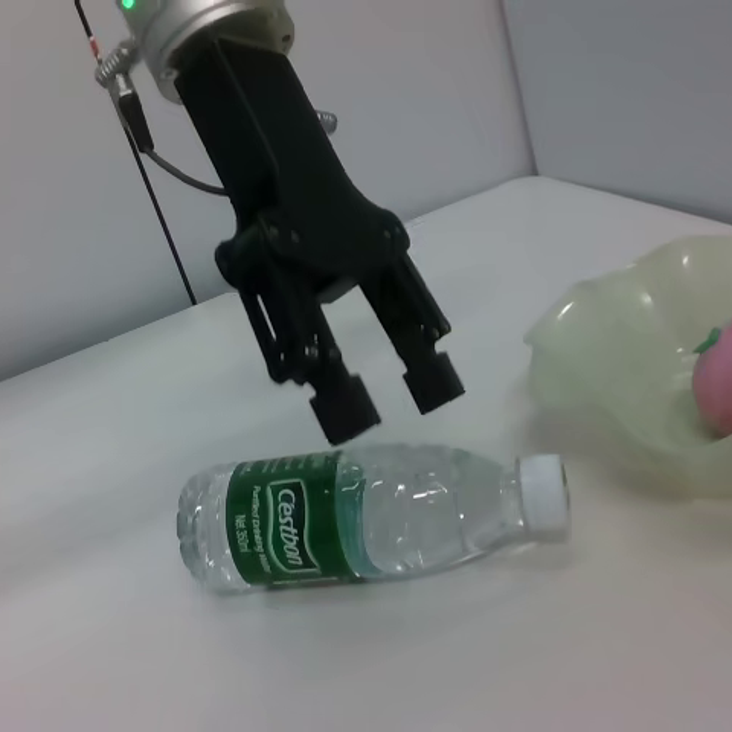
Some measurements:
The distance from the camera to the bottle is 41 centimeters.
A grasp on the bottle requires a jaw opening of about 6 centimeters.
